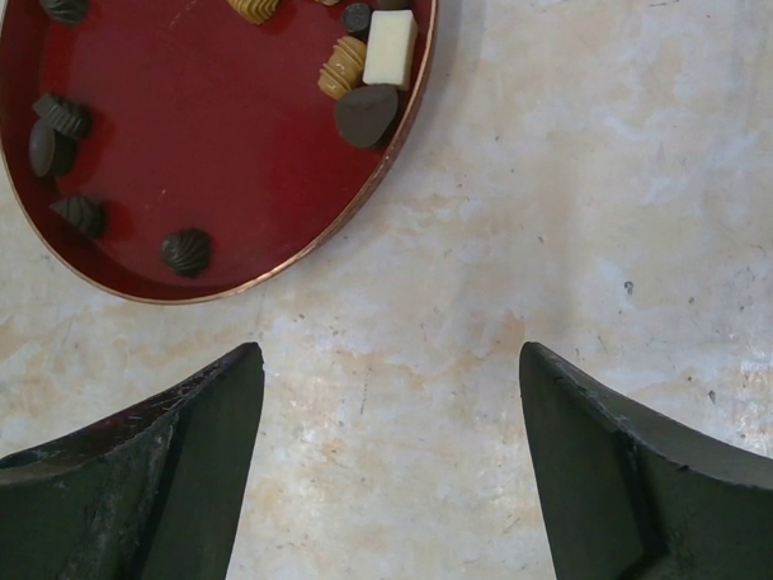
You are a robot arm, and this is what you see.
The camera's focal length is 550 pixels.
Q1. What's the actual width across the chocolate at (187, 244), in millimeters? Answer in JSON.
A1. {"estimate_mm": 27}

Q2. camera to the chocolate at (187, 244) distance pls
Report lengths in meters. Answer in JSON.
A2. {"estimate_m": 0.308}

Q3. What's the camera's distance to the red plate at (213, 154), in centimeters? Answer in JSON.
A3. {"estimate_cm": 32.2}

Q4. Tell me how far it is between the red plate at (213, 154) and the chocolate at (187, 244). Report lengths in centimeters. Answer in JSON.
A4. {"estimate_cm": 5.6}

